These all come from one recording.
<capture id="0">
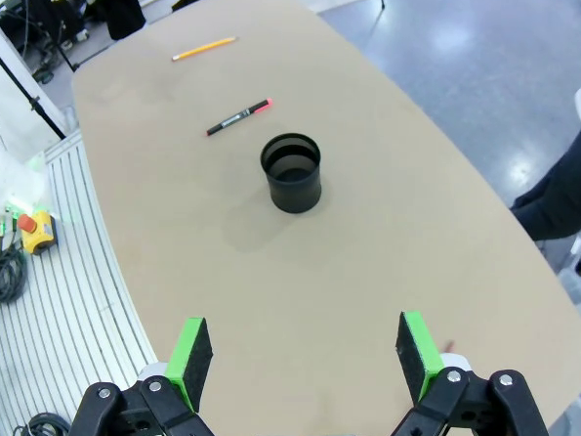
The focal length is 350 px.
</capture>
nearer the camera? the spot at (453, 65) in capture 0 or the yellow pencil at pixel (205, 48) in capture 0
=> the yellow pencil at pixel (205, 48) in capture 0
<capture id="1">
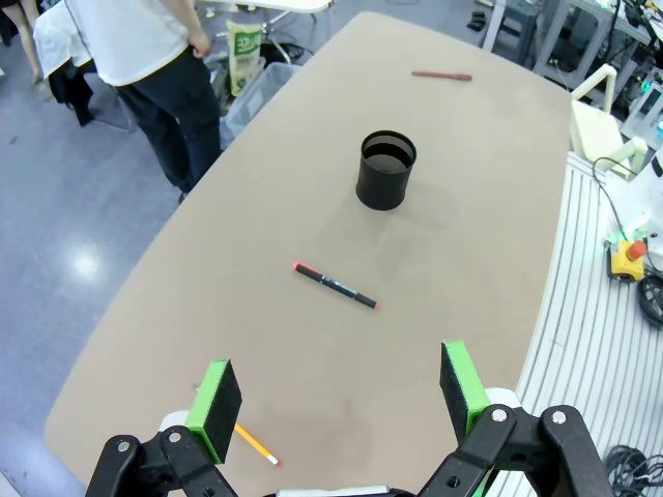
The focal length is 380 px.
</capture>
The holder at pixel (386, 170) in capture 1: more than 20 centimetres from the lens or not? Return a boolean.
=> true
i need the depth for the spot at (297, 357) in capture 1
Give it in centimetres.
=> ~50 centimetres
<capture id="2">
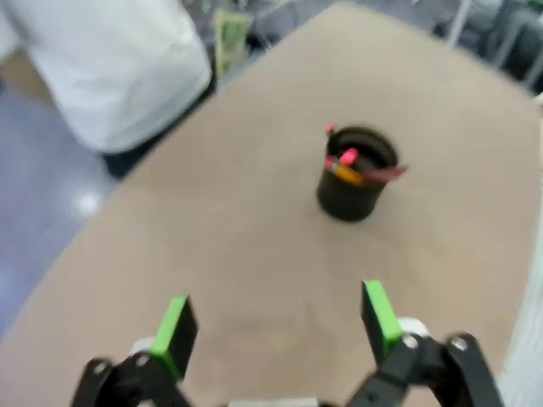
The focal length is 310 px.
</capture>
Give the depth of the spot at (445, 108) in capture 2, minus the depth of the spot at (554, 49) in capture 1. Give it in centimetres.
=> -150 centimetres
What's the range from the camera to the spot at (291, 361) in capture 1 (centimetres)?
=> ~50 centimetres
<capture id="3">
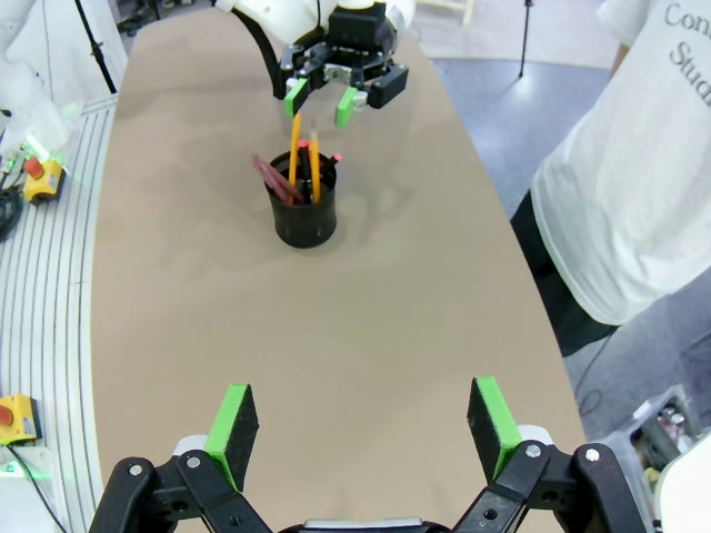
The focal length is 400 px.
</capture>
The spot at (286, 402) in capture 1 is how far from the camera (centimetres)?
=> ~47 centimetres
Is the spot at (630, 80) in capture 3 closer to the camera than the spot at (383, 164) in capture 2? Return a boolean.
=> false
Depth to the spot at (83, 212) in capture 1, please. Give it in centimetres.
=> ~168 centimetres
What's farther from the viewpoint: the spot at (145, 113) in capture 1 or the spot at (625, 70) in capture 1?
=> the spot at (625, 70) in capture 1
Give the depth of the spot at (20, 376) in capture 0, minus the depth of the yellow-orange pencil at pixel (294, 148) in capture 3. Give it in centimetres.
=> 15 centimetres
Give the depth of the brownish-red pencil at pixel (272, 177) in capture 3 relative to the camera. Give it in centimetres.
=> ~44 centimetres
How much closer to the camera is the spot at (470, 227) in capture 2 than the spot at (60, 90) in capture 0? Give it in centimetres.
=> 174 centimetres
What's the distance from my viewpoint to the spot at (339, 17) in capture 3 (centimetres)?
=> ~36 centimetres
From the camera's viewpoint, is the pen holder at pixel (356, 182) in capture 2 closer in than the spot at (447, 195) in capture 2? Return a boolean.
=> true
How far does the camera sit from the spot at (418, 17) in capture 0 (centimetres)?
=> ~209 centimetres
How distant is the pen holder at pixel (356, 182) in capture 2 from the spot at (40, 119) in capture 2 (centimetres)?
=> ~251 centimetres
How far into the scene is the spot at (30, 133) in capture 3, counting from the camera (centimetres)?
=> ~64 centimetres
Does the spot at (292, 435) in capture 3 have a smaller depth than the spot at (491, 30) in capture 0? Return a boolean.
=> true
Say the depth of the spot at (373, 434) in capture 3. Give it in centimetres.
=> ~43 centimetres
